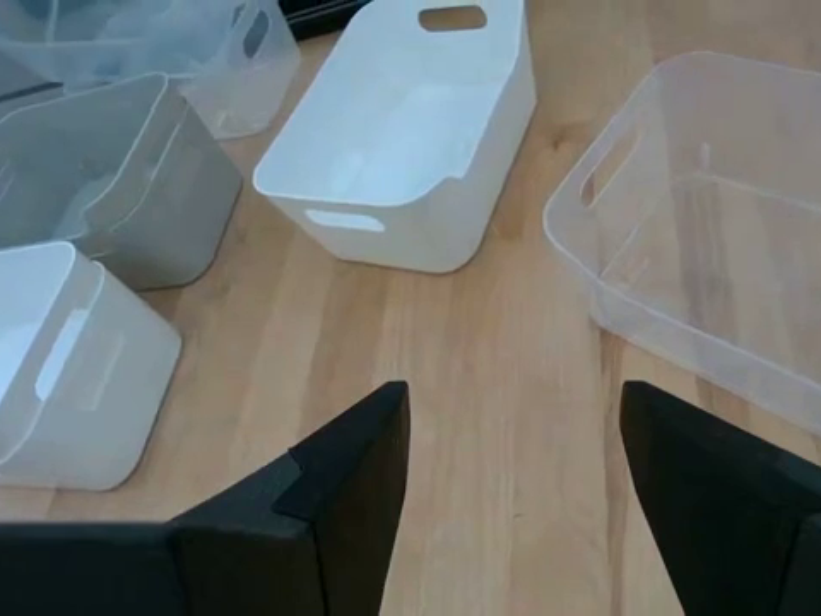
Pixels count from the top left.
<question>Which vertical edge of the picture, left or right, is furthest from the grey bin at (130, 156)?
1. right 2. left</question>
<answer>1. right</answer>
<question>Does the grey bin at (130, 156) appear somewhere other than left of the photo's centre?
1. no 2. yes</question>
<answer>1. no</answer>
